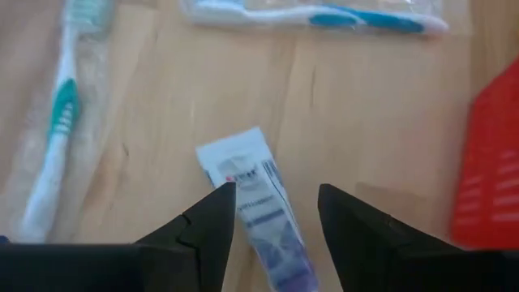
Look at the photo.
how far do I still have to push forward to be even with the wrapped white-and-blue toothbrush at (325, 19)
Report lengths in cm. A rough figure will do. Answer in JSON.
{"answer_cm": 8}
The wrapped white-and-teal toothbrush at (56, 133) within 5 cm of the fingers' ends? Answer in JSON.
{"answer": false}
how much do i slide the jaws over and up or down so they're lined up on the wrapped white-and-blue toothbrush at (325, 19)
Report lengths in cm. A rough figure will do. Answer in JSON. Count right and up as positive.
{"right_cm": 3, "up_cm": 7}
